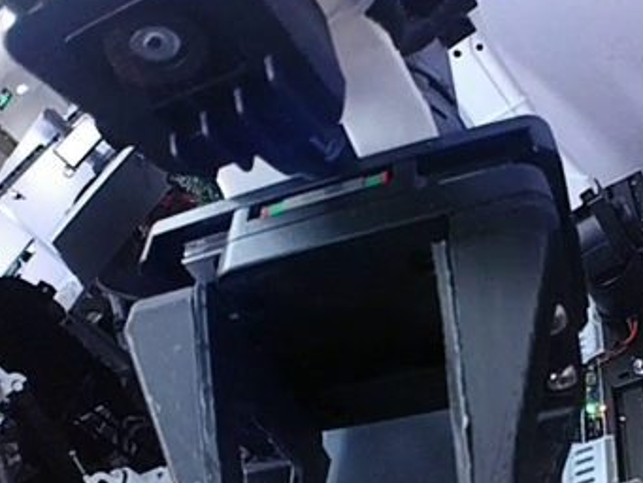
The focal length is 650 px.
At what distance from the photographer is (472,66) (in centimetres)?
48.9

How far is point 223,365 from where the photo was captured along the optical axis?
132 millimetres

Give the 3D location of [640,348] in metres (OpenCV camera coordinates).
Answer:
(0.286, 0.093, 0.527)

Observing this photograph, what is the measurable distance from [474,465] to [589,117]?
0.67m

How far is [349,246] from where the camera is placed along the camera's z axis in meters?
0.13

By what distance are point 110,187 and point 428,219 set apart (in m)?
0.80

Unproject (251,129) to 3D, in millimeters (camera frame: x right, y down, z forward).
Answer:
(-11, -18, 100)

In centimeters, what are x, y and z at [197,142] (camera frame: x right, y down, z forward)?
(-2.0, -1.6, 10.3)

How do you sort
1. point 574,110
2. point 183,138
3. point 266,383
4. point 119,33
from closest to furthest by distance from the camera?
1. point 119,33
2. point 183,138
3. point 266,383
4. point 574,110

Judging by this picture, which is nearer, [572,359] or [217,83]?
[217,83]

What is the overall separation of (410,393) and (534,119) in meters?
0.08

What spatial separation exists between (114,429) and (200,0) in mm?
3033

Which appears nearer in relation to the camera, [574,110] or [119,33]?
[119,33]

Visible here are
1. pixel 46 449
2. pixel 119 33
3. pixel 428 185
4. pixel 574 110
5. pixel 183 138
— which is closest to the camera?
pixel 119 33

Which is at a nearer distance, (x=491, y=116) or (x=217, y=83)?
(x=217, y=83)

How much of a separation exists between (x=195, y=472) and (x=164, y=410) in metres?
0.01

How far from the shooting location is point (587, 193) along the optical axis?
48.9 cm

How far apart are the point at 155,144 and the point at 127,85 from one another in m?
0.01

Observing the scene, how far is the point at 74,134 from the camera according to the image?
12.516 ft

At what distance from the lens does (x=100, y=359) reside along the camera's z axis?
283.6 cm

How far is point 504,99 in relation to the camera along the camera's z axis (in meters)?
0.49

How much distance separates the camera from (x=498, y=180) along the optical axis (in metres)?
0.12

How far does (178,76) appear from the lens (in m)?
0.09
